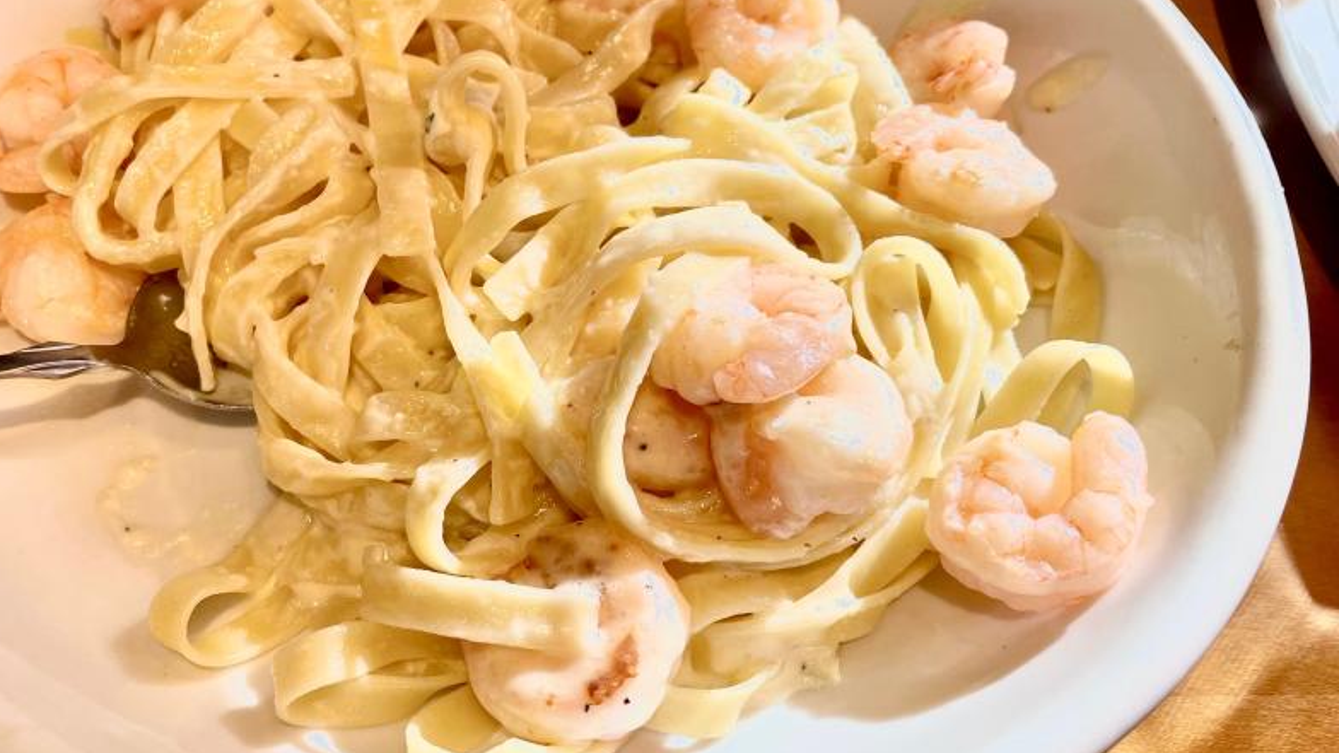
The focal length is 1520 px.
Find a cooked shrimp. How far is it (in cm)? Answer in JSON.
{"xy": [1040, 511], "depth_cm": 26.0}
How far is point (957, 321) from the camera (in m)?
0.306
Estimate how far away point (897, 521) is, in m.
0.283
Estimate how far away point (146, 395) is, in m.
0.321
